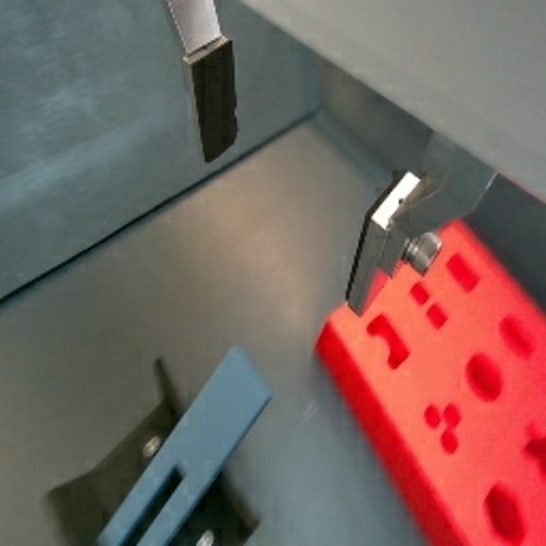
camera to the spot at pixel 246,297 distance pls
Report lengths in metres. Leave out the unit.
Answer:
0.391
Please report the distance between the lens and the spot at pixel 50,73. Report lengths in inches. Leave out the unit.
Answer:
13.8
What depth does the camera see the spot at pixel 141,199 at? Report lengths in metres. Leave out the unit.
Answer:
0.409
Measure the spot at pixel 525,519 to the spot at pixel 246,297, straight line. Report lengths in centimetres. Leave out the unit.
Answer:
29.8
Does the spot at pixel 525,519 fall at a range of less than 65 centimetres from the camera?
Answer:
Yes
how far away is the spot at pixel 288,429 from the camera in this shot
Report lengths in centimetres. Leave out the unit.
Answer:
33.1
